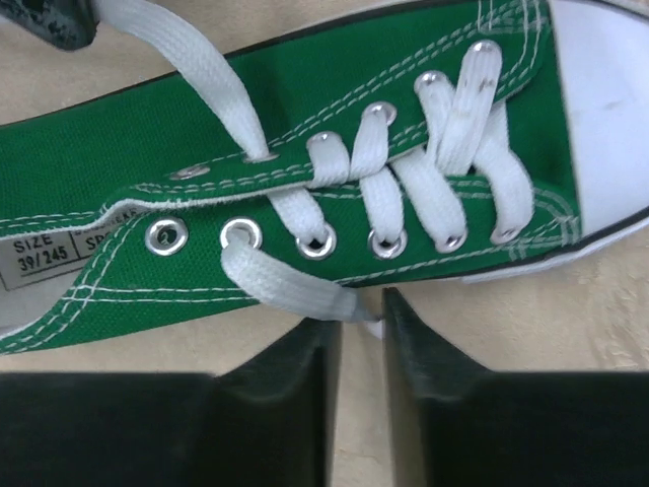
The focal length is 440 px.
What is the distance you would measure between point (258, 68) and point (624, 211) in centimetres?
11.1

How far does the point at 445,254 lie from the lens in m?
0.109

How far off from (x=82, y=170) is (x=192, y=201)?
43mm

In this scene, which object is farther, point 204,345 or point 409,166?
point 204,345

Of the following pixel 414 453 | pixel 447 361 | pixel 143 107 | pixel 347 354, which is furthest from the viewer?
pixel 347 354

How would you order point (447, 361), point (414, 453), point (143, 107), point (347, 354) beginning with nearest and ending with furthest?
point (414, 453) < point (447, 361) < point (143, 107) < point (347, 354)

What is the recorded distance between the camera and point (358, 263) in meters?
0.106

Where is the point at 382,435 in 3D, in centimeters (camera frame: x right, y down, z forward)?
(2.4, 7.8, 17.6)

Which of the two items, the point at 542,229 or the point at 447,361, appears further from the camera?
the point at 542,229

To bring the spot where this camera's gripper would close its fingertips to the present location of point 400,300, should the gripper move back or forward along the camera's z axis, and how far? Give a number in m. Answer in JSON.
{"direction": "back", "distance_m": 0.023}

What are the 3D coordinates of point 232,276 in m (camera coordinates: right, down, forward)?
(-0.020, 0.007, 0.098)

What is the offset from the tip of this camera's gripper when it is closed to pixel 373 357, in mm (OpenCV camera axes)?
(7, 27, 22)

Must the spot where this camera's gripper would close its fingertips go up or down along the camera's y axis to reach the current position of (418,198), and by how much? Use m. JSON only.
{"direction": "up", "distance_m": 0.029}

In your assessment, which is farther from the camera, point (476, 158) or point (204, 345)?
point (204, 345)

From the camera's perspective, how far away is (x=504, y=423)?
1.22 inches

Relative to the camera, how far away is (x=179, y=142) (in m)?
0.119

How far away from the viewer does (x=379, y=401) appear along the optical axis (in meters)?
0.174

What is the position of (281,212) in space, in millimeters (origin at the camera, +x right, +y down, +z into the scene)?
(-10, -7, 103)

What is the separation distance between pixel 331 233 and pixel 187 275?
1.33 inches

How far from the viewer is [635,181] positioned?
0.386ft

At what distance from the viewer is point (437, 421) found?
44mm

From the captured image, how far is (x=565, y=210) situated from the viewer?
114mm

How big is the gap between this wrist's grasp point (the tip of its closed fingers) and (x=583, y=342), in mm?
97

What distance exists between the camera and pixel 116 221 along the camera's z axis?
0.107 m

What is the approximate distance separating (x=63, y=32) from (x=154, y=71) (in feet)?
0.148

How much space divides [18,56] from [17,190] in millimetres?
68

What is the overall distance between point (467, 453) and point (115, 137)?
0.119 meters
